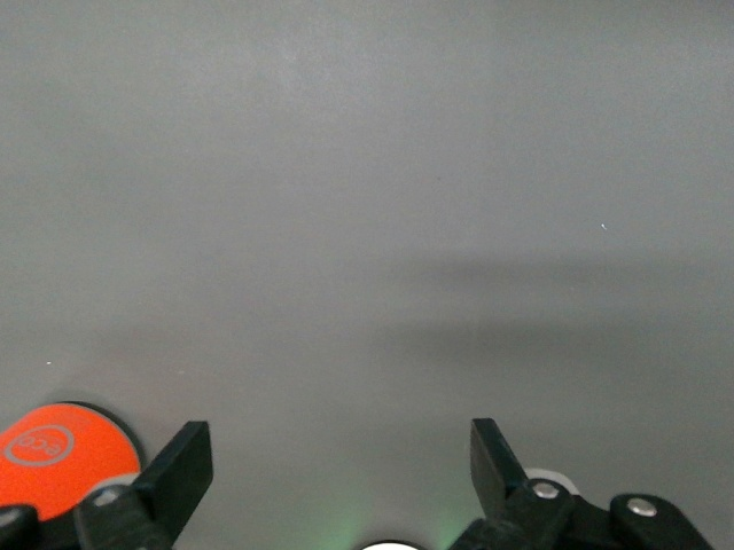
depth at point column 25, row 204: 20.9 in
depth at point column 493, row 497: 4.9 in
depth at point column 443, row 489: 23.7 in
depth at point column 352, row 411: 22.8 in
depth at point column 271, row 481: 24.4 in
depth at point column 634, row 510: 3.8 in
